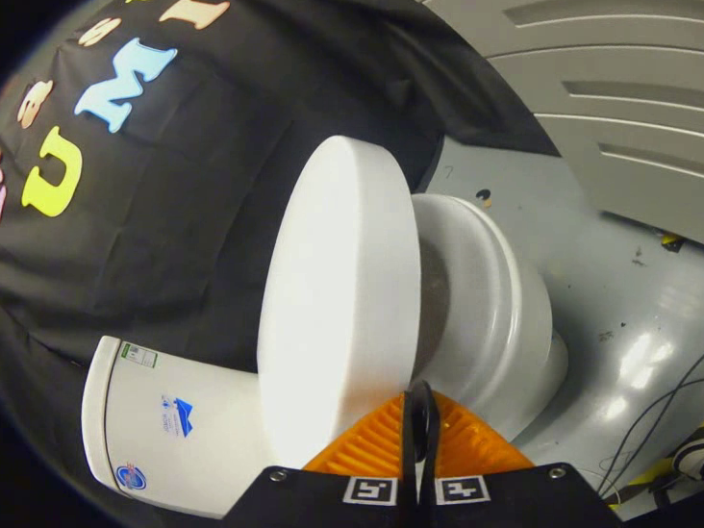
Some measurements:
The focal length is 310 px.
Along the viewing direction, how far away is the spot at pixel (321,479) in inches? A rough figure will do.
3 inches
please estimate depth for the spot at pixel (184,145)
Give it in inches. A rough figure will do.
32 inches
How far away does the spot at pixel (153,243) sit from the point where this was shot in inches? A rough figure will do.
34 inches
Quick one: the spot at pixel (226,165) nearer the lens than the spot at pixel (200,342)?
Yes
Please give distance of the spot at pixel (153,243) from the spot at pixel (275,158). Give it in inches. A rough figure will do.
20 inches
